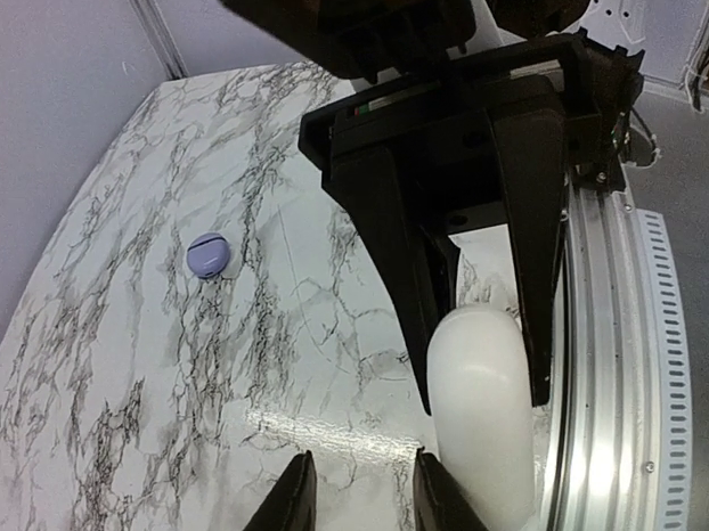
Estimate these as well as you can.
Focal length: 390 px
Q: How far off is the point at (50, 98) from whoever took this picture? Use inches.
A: 17.8 in.
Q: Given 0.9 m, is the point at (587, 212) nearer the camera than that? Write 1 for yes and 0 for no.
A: 1
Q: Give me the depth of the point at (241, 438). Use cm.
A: 30.1 cm.
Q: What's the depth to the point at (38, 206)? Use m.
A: 0.470 m.
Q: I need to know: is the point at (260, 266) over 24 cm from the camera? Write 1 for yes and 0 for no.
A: 1
